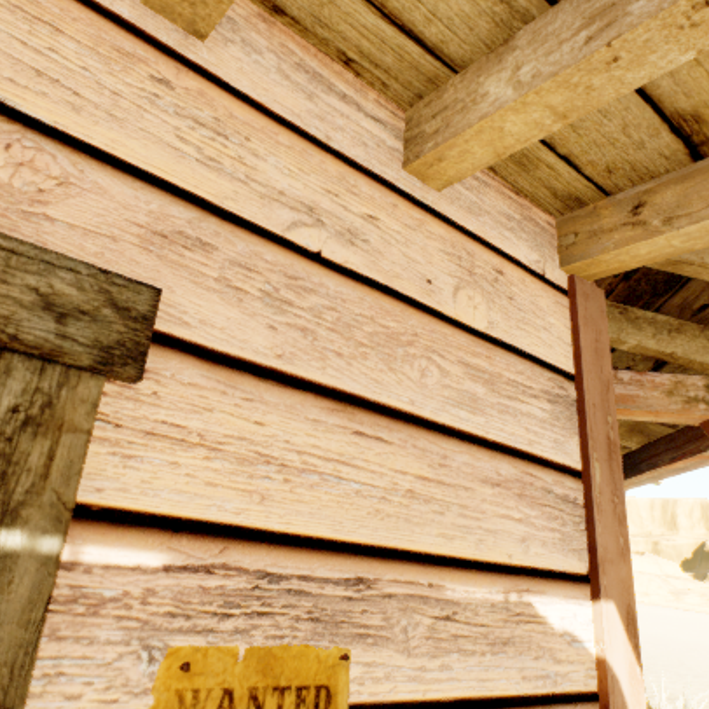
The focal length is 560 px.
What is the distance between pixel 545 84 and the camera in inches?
43.4

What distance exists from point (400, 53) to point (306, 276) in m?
0.59

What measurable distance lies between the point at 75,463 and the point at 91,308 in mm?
215

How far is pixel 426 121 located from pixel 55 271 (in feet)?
3.14

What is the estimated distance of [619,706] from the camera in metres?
1.45

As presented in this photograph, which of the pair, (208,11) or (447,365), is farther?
(447,365)

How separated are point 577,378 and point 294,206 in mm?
1022

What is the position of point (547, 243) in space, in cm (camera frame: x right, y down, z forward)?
(57, -34, 177)

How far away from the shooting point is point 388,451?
114 centimetres

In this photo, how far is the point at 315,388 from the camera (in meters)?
1.04

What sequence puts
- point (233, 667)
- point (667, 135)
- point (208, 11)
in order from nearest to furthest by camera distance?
point (233, 667) < point (208, 11) < point (667, 135)

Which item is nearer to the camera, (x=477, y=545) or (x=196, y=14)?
(x=196, y=14)

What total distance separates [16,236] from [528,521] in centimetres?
124

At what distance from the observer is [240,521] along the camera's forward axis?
2.92 feet

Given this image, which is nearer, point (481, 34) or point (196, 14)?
point (196, 14)

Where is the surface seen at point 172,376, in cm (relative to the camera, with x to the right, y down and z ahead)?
(-29, 3, 85)

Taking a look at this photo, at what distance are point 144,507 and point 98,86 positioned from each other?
676 millimetres

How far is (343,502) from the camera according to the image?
3.40ft

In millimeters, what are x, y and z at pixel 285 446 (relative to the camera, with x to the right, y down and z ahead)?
(-125, 157, 975)

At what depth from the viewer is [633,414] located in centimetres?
265

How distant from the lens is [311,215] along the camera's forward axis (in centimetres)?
112

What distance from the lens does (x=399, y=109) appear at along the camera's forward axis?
4.60ft

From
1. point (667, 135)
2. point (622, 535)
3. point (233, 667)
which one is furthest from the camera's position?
point (622, 535)
